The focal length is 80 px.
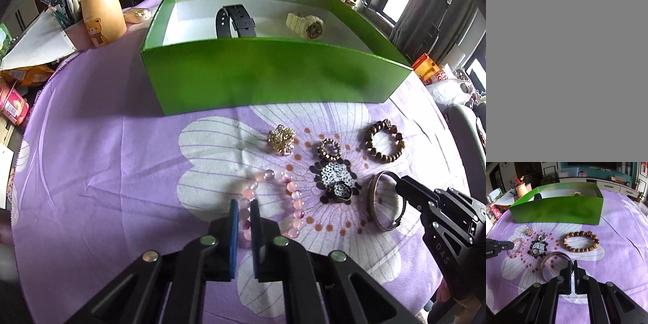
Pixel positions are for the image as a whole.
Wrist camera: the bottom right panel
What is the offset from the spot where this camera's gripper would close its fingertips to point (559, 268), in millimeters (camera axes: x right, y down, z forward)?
(-25, 9, 2)

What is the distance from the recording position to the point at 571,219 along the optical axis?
186mm

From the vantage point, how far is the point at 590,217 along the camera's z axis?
0.548 feet

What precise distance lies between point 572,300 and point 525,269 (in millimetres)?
107

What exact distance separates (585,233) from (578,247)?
38 millimetres

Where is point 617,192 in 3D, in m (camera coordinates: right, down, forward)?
(1.192, -1.243, 1.229)

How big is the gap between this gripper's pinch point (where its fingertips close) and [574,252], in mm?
25

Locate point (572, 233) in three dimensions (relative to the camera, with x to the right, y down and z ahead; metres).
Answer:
(0.012, -0.020, 0.162)

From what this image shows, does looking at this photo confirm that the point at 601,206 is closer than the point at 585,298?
No

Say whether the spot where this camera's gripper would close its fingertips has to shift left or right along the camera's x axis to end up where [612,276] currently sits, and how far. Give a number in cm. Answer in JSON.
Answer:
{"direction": "right", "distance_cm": 6.6}

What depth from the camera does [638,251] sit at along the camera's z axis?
0.397 feet

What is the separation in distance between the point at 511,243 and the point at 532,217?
0.312 feet

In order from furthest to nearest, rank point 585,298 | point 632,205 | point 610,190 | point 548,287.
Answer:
point 610,190 → point 632,205 → point 585,298 → point 548,287

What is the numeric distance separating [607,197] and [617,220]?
7.98 inches

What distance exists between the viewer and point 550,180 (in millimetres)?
1386

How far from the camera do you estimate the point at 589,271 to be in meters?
0.12

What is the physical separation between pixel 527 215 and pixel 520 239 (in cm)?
7.4

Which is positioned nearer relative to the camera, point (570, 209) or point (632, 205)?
point (570, 209)

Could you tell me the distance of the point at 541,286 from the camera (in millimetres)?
68

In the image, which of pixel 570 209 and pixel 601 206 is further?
pixel 570 209

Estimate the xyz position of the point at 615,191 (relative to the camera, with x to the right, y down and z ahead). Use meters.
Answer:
(1.116, -1.242, 1.252)

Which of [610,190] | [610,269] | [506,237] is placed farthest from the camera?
[610,190]

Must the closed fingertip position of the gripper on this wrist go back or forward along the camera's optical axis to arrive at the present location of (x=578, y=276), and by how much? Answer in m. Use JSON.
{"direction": "back", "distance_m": 0.047}

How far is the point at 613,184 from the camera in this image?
3.681 feet

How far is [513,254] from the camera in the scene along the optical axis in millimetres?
161

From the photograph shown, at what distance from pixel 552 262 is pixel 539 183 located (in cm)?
384.4

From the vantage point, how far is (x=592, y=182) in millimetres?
1297
